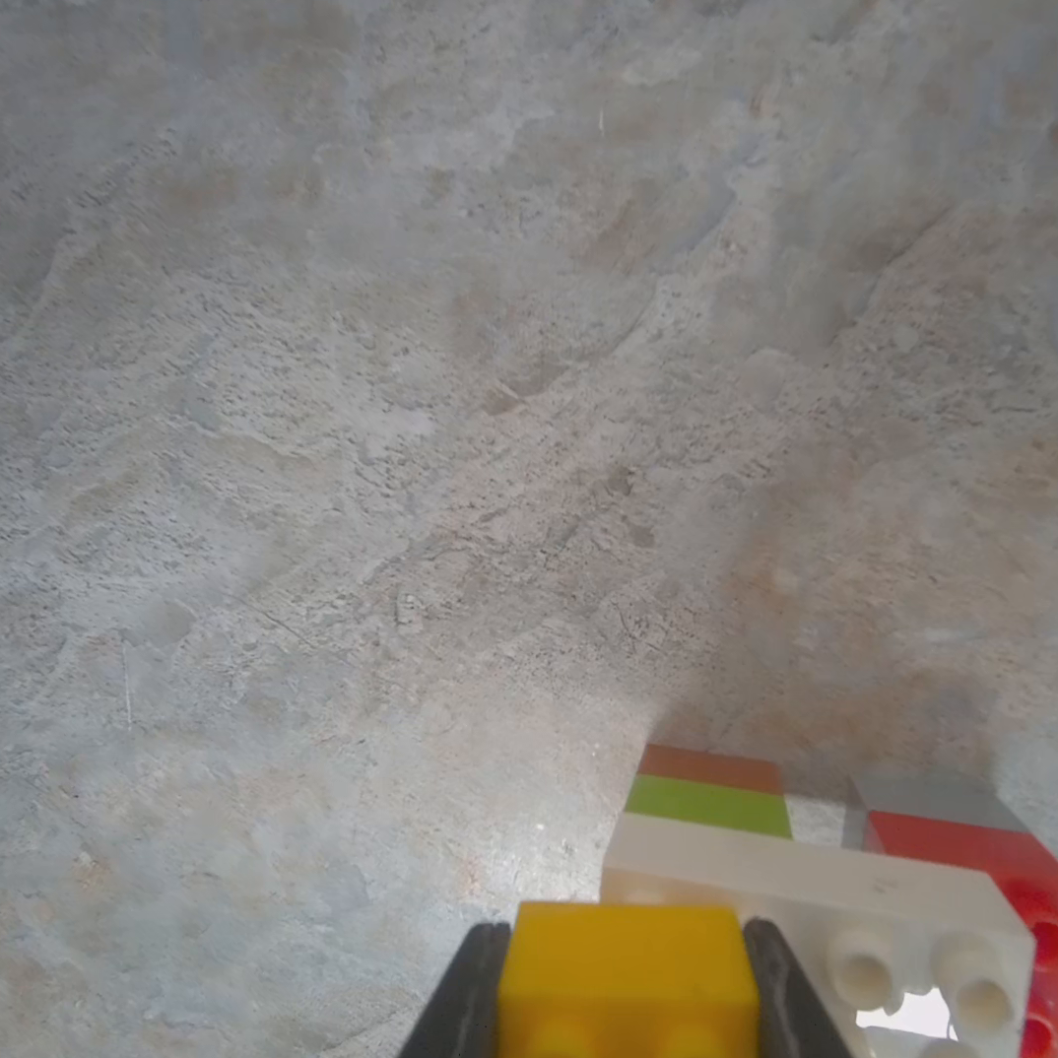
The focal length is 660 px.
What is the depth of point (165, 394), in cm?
18.0
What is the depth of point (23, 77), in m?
0.180
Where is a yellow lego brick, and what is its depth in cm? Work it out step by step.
Position in the image: (624, 994)
Endpoints: (498, 1014), (756, 1018)
Apparent size = sqrt((756 - 498)^2 + (1018 - 1014)^2) = 258 px
Actual size: about 2.8 cm
Depth = focal length * actual size / apparent size = 660 * 2.8 / 258 = 7.2 cm
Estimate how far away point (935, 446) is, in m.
0.147
